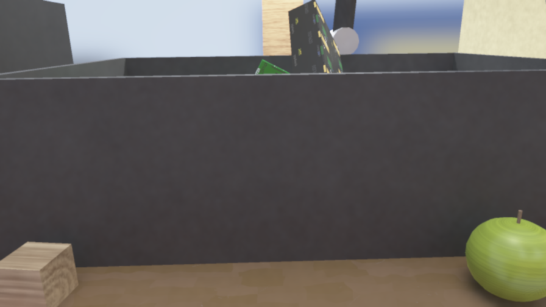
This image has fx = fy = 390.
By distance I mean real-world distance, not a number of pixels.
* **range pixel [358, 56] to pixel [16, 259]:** 22.9 inches
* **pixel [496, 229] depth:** 11.7 inches
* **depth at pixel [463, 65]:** 26.2 inches
